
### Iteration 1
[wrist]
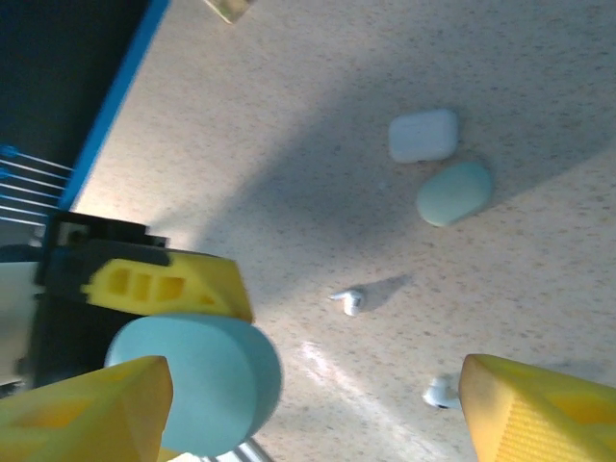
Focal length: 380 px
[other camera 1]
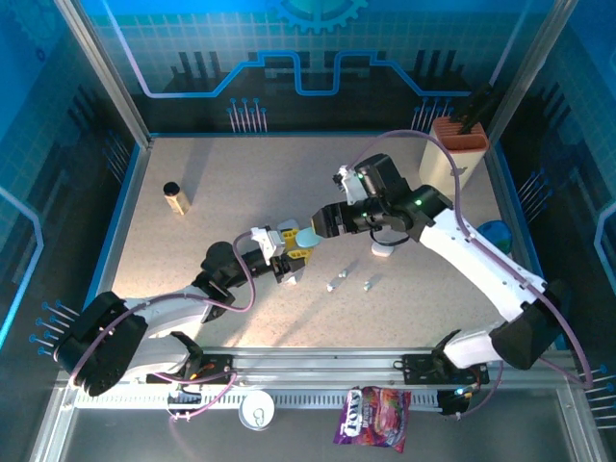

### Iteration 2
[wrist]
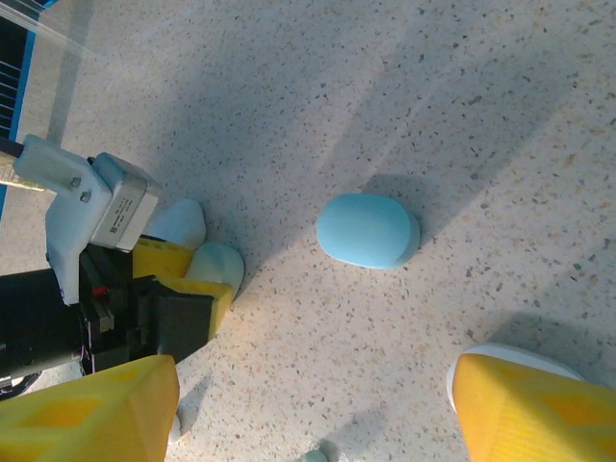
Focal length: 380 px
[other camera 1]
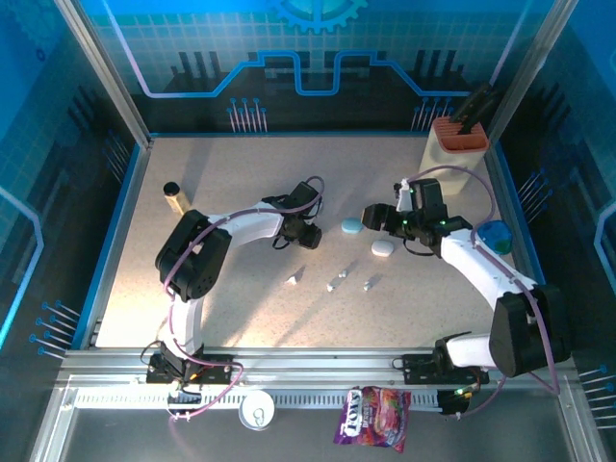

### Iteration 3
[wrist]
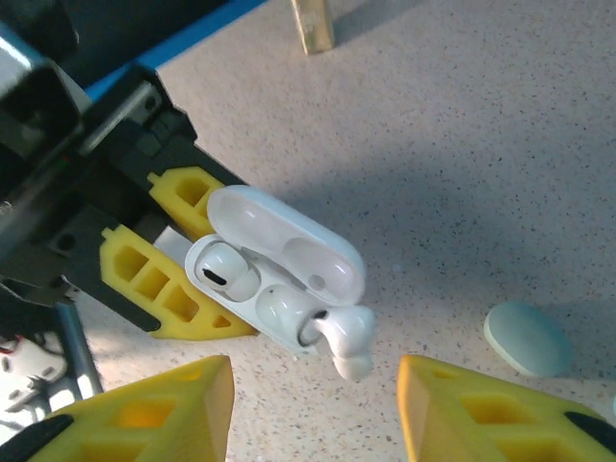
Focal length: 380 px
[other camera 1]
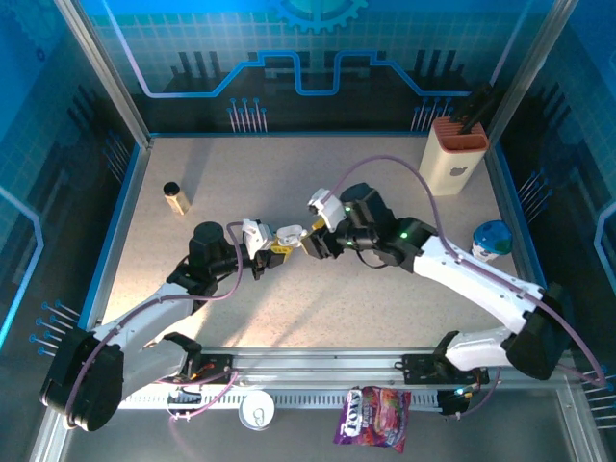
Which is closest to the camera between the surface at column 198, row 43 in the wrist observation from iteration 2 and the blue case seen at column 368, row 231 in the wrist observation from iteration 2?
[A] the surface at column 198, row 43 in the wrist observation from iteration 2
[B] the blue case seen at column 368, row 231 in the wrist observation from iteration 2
B
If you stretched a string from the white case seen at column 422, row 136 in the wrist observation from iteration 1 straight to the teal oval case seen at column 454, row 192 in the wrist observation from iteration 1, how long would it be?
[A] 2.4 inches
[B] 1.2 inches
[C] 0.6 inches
A
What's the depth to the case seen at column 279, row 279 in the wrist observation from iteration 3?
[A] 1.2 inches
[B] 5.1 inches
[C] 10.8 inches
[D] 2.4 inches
B
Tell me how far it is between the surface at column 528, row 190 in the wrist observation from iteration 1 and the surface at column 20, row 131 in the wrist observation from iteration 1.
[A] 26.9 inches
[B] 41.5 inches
A
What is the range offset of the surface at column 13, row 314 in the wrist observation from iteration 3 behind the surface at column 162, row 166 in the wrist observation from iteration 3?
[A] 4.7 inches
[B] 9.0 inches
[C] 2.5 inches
B
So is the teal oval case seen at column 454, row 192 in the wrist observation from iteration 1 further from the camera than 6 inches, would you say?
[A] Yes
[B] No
A
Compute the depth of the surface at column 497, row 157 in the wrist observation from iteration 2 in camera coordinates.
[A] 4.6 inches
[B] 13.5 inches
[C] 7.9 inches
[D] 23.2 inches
C
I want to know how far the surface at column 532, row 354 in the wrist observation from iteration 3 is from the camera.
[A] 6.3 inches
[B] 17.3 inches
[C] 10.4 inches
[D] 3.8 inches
C
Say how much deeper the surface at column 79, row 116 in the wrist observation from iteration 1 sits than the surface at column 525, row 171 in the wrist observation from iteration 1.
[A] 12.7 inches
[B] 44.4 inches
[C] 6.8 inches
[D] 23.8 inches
A
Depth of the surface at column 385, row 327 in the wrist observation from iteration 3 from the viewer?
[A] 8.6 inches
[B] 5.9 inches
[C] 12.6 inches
C
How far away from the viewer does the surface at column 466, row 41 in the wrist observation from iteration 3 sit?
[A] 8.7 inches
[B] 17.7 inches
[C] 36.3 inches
B
